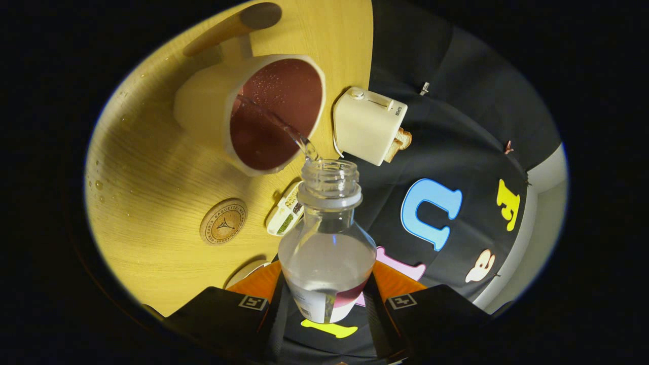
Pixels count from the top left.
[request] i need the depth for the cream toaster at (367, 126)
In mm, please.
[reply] Roughly 325 millimeters from the viewpoint.
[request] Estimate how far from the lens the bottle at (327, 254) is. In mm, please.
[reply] It's roughly 86 millimeters from the lens.
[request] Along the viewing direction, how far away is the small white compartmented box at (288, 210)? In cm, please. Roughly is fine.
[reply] About 34 centimeters.
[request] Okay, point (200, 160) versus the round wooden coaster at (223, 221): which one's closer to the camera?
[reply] Looks like point (200, 160).
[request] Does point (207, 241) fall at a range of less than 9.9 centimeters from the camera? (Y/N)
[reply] N
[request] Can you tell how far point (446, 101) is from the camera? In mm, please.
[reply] 669 millimeters.
